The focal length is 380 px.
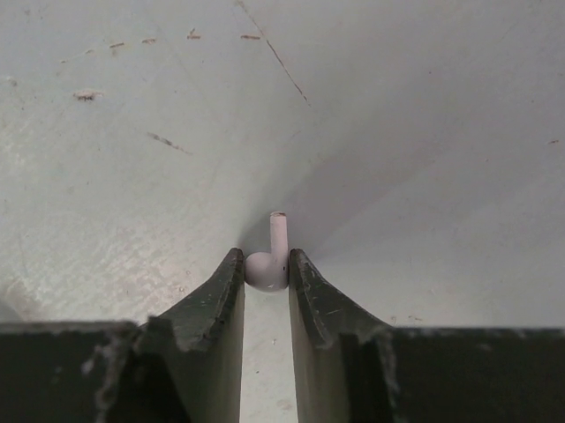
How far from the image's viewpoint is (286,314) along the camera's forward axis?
16.0cm

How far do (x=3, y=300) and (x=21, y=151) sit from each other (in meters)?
0.07

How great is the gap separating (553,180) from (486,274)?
4.4 cm

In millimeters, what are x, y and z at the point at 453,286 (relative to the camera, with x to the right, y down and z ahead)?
(70, 31, 158)

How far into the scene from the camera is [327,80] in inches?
5.24

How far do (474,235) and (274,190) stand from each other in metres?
0.08

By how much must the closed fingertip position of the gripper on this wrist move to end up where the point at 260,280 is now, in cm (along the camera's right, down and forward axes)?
(-0.2, 0.7, -0.9)

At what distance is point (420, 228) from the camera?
0.15 metres

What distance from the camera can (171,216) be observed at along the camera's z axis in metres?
0.15

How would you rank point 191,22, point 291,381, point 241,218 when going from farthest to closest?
1. point 291,381
2. point 241,218
3. point 191,22

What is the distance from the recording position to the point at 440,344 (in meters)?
0.03

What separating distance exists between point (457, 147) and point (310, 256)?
0.224ft

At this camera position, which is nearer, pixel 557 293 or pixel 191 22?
pixel 191 22

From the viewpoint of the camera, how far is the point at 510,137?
141 millimetres

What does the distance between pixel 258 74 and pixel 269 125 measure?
0.02 meters

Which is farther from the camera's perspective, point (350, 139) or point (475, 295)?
point (475, 295)

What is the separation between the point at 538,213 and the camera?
15.0 centimetres

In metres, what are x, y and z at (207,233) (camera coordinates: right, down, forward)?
(-0.030, 0.009, 0.148)

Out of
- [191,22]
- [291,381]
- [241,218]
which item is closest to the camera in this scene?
[191,22]

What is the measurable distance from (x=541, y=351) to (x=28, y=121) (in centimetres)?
15.9

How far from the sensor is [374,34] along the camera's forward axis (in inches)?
5.09

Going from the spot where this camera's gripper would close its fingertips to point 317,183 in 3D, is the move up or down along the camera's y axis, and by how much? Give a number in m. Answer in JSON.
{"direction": "up", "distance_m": 0.029}

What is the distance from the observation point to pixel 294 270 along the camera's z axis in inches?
5.13

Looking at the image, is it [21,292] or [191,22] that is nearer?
[191,22]

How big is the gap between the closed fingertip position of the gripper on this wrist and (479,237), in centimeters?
8.4

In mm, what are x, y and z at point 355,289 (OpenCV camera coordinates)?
(30, 32, 157)

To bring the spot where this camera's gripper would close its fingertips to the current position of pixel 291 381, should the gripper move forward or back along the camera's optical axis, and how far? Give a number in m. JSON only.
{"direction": "forward", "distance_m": 0.020}
